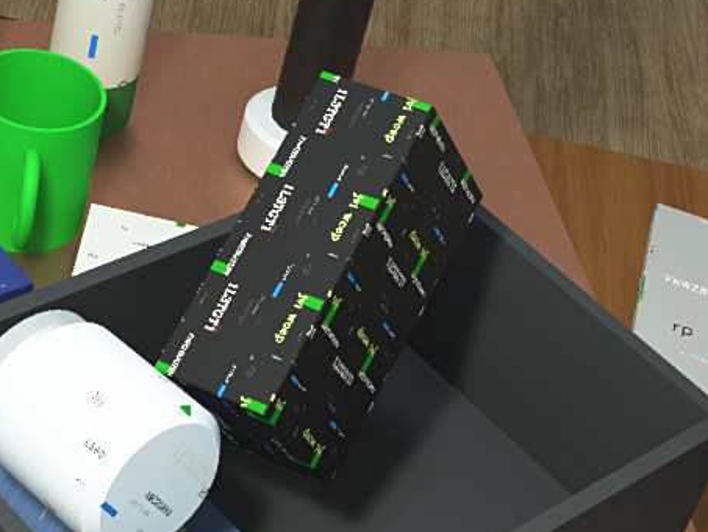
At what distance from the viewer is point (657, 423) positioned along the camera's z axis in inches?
44.82

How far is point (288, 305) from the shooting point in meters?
0.993

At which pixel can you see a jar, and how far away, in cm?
[92,432], 94.0 cm

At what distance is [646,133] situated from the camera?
106.36 inches

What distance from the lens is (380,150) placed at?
3.333ft

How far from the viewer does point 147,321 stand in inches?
44.45

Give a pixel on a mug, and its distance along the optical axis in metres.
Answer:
(22,165), 1.216 metres

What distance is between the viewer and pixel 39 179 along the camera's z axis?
4.018ft

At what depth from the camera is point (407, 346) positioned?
127.2 cm

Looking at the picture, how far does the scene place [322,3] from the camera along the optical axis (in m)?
1.293

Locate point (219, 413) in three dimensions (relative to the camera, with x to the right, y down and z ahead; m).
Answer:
(-0.066, 0.073, 1.021)
